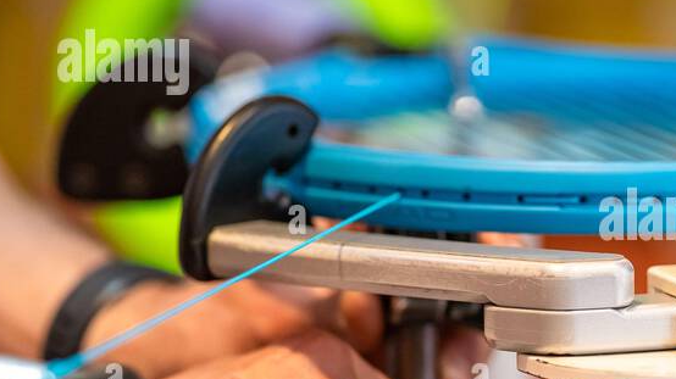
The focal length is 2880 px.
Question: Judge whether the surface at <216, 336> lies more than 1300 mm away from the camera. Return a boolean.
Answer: False

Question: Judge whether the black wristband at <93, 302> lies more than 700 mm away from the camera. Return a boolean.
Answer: True

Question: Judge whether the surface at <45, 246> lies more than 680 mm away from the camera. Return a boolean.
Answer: True

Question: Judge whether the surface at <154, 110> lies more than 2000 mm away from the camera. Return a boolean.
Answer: False

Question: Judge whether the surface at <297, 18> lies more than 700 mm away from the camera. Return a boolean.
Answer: True

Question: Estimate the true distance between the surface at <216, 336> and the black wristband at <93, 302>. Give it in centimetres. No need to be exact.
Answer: Around 7 cm

